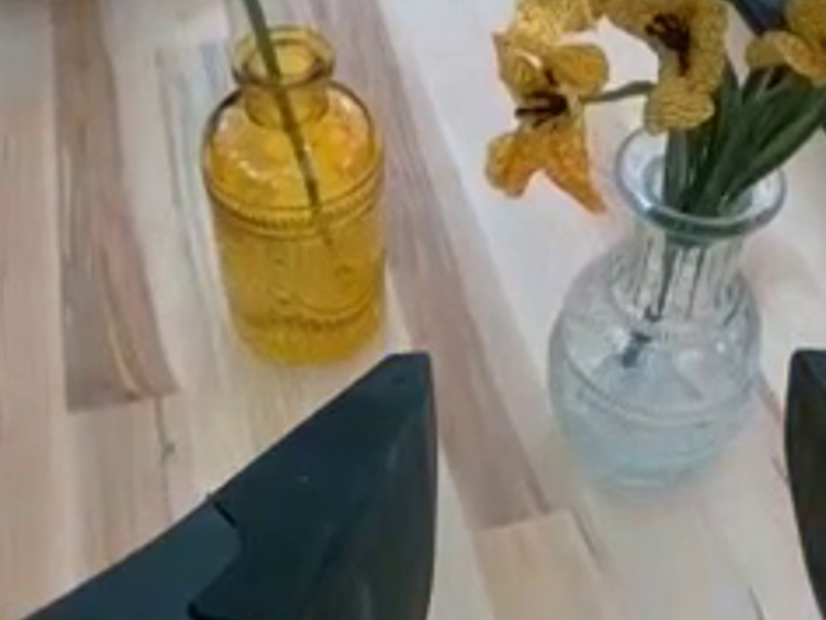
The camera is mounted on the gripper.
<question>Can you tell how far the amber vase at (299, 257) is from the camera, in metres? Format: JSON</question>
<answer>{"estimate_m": 0.402}</answer>
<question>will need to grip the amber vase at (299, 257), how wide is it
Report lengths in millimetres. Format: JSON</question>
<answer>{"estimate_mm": 59}</answer>
